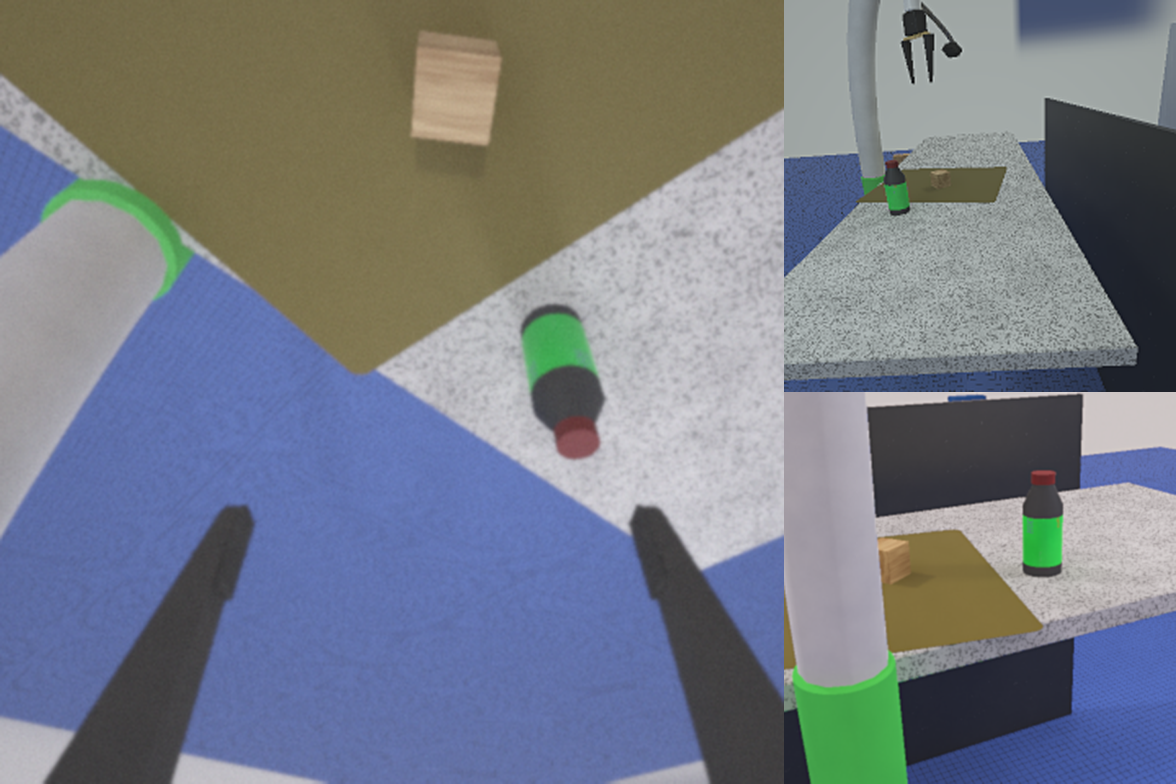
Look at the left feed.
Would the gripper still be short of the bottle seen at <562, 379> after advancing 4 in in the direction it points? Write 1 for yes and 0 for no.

1

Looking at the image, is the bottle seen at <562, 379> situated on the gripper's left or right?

Right.

